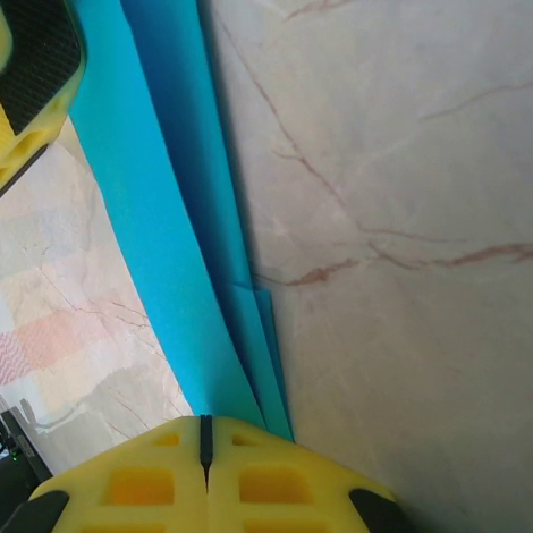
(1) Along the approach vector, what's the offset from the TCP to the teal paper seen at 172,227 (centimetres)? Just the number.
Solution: 0.7
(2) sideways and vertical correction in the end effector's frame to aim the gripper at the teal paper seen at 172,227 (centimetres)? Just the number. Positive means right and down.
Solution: -0.7, -4.5
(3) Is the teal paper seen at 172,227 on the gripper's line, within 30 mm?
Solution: no
